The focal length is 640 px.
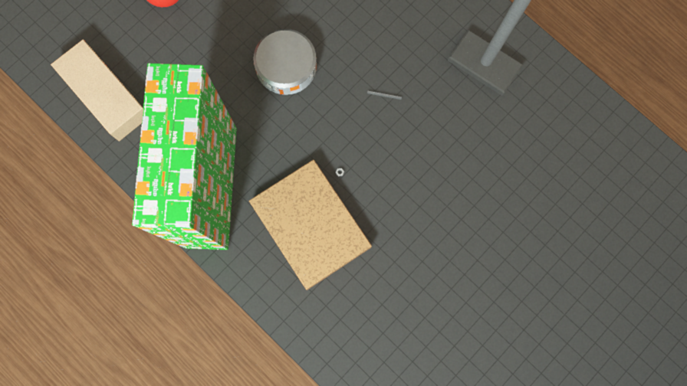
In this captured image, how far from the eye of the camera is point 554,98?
2.937 feet

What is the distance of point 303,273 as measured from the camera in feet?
2.693

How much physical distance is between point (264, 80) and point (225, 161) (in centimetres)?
13.3

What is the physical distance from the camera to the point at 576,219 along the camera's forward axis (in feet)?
2.834

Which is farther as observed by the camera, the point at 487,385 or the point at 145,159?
the point at 487,385

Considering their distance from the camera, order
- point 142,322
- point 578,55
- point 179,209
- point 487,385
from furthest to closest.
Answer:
1. point 578,55
2. point 142,322
3. point 487,385
4. point 179,209

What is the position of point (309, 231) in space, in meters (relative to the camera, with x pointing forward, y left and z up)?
(0.831, 0.044, -0.050)

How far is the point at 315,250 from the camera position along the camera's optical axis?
0.827m

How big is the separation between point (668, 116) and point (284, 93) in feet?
4.354

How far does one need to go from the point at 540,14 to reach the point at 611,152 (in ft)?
3.489

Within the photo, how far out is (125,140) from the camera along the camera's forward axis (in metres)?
0.876

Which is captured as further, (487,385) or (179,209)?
(487,385)

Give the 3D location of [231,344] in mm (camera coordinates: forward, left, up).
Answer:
(1646, 289, -390)

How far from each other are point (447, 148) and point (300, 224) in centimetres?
22.9

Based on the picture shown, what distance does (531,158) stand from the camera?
87.9 centimetres

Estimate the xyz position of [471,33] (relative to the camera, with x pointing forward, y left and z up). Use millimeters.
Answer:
(896, -180, 224)

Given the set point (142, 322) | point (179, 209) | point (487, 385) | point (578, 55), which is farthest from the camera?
point (578, 55)

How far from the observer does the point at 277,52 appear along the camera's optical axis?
34.08 inches

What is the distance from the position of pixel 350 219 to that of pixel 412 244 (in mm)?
92

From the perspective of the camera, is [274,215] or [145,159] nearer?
[145,159]

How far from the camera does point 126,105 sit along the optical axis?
0.848 m

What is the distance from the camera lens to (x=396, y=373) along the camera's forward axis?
2.703 ft

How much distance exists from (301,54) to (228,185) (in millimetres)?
204
